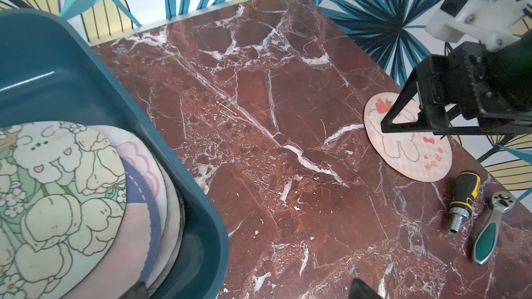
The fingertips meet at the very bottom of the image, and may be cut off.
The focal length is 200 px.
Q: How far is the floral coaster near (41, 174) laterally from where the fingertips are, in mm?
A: Left by 200 millimeters
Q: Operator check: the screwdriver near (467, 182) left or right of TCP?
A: Right
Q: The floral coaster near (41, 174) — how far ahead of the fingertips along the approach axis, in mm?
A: 113 millimeters
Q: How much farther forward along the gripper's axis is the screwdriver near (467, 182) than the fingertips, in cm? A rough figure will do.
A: 23 centimeters
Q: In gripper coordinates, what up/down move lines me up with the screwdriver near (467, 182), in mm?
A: Down by 74 millimeters
